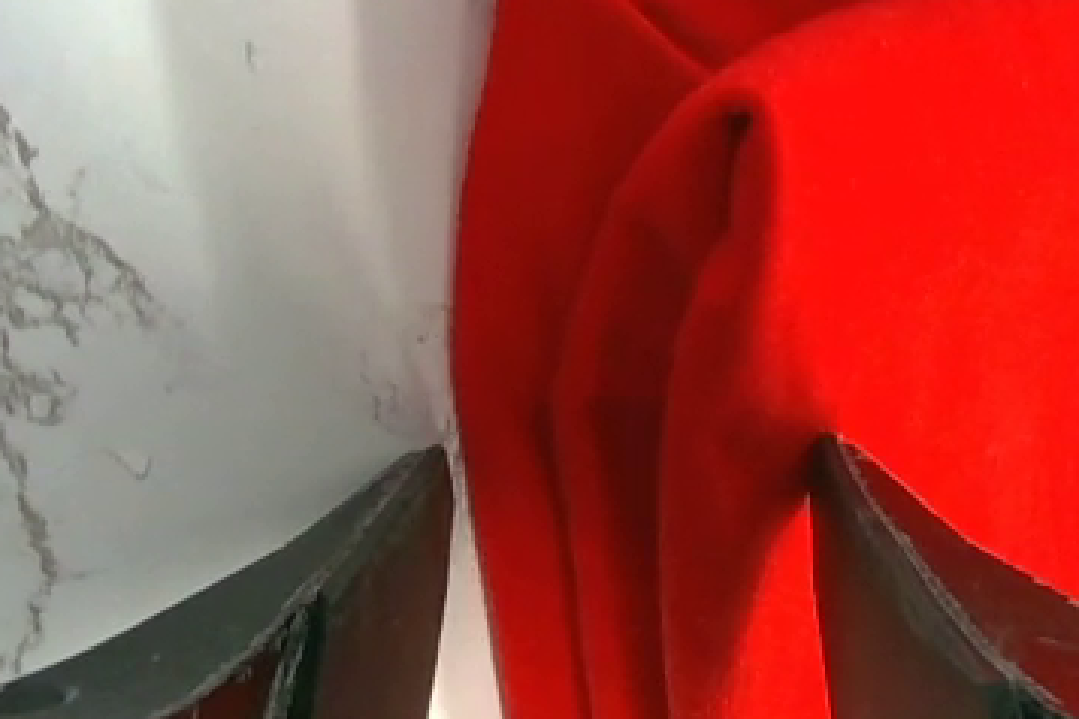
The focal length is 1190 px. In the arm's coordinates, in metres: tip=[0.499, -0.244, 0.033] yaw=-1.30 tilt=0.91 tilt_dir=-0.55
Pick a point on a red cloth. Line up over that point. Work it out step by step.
Red cloth: at (905, 134)
Where the gripper would land: (624, 475)
Gap right in the picture: about 0.046 m
Gap up in the picture: about 0.038 m
Picture right, in the arm's axes = (cos(yaw), sin(yaw)) = (cos(-1.30), sin(-1.30)) = (0.267, -0.964)
Picture up, in the arm's axes = (-sin(yaw), cos(yaw)) = (0.964, 0.267)
Move = gap right * picture right + gap up * picture up = 0.046 * (0.267, -0.964) + 0.038 * (0.964, 0.267) = (0.049, -0.034) m
Goal = tip + move = (0.499, -0.244) + (0.049, -0.034) = (0.548, -0.278) m
Length of the move = sqrt(0.049^2 + (-0.034)^2) = 0.060 m
Lined up before moving (within 0.02 m)? 0.060 >= 0.02, so no
